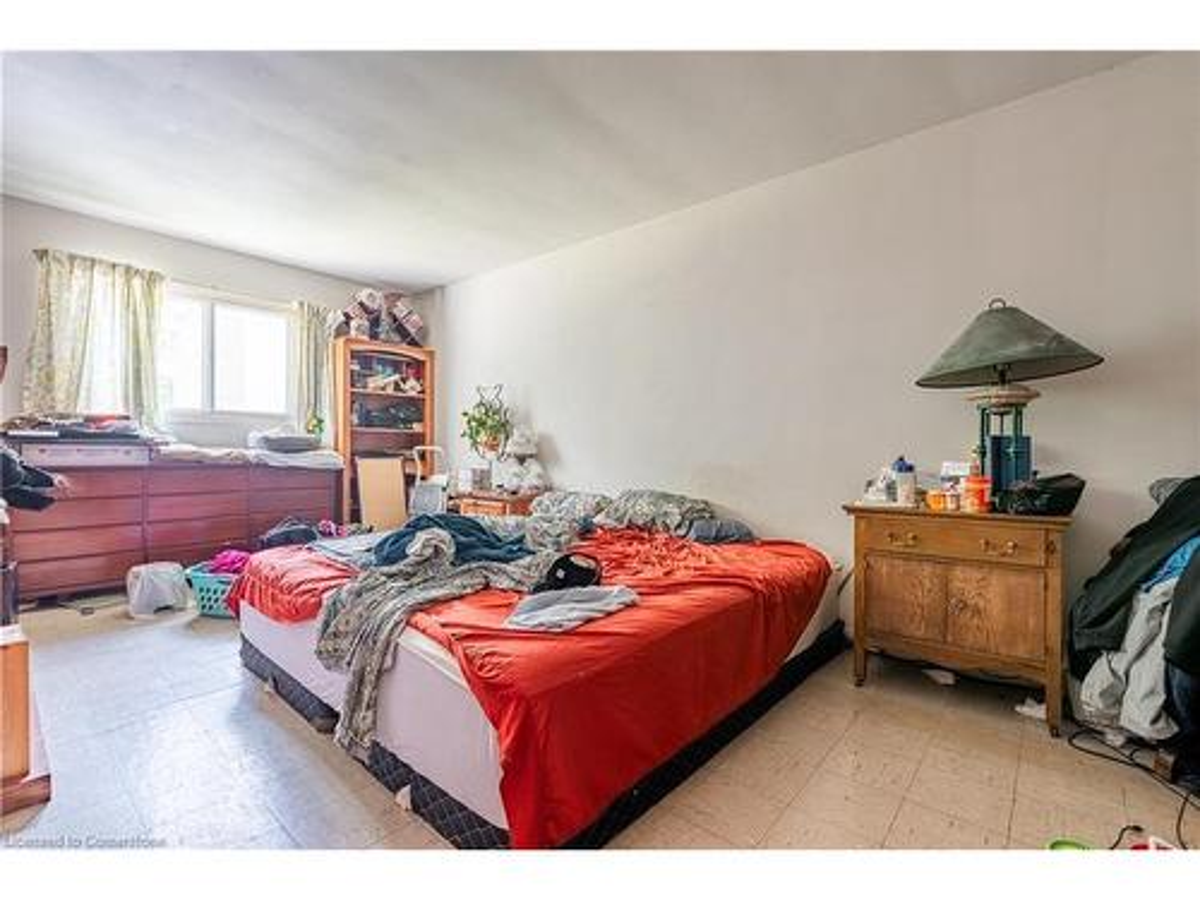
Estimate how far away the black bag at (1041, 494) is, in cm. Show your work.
Opposite edges: (1001, 495), (1082, 495)
Real size ≈ 29.5 cm
Size in the image = 1082 - 1001 = 81 px
Focal length ≈ 540 px
Depth = focal length · real size / size in the image = 540 · 29.5 / 81 = 196.7 cm
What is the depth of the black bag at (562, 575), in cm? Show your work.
Opposite edges: (534, 584), (602, 576)
Real size ≈ 23.1 cm
Size in the image = √((602 - 534)² + (584 - 576)²) = 68 px
Depth = focal length · real size / size in the image = 540 · 23.1 / 68 = 183.4 cm
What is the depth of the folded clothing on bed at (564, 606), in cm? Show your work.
Opposite edges: (507, 617), (638, 600)
Real size ≈ 39.1 cm
Size in the image = √((638 - 507)² + (617 - 600)²) = 132 px
Depth = focal length · real size / size in the image = 540 · 39.1 / 132 = 160.0 cm
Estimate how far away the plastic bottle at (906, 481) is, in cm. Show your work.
Opposite edges: (902, 455), (908, 507)
Real size ≈ 22.5 cm
Size in the image = √((908 - 902)² + (507 - 455)²) = 52 px
Depth = focal length · real size / size in the image = 540 · 22.5 / 52 = 233.7 cm
